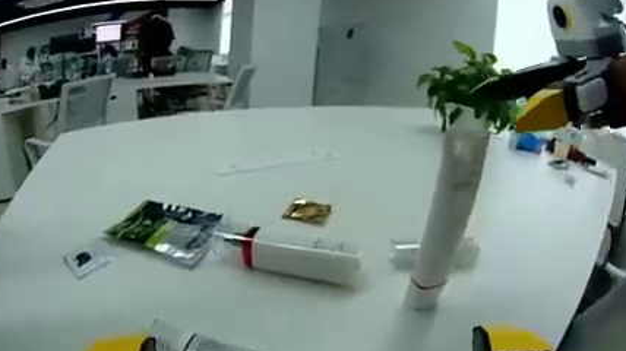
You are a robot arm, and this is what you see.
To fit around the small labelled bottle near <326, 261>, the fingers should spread 43 millimeters.
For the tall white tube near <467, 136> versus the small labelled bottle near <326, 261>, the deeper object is the small labelled bottle.
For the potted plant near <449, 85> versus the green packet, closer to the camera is the green packet.
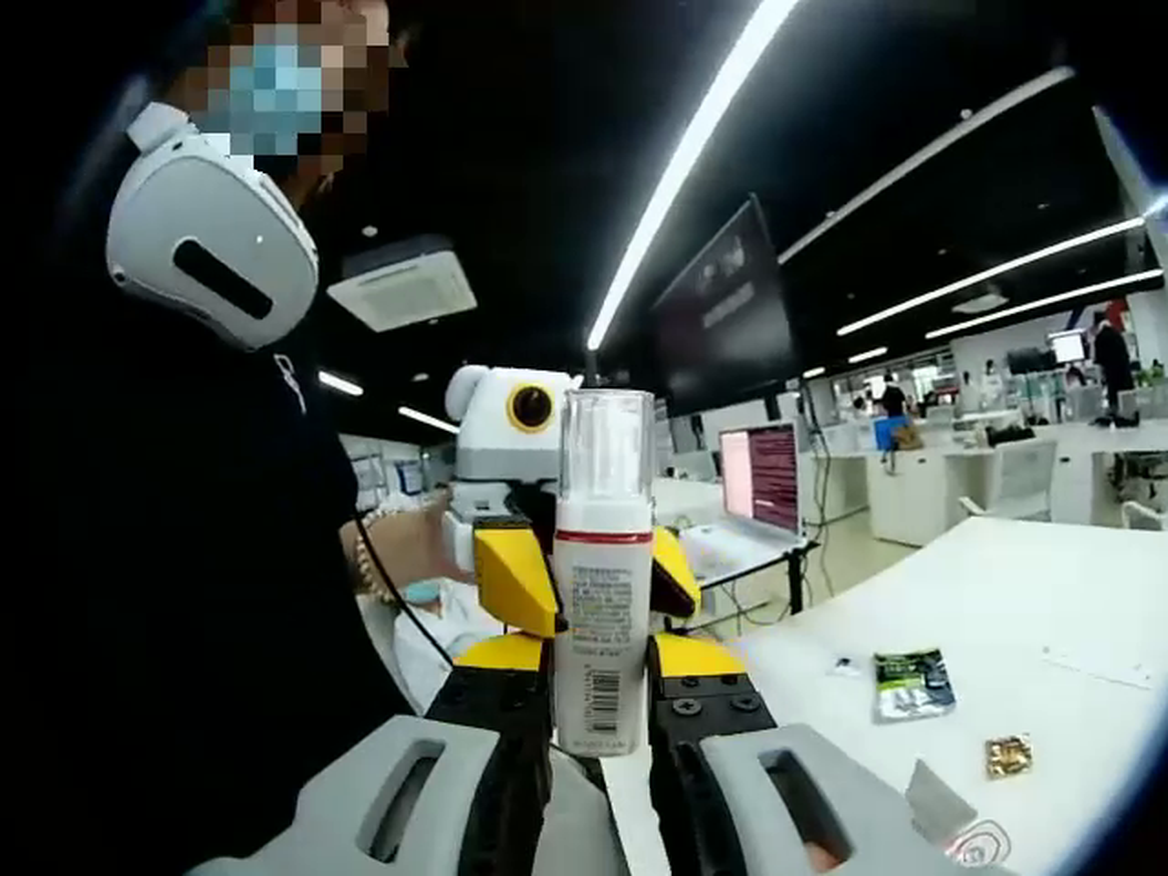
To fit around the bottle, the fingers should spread 26 millimeters.
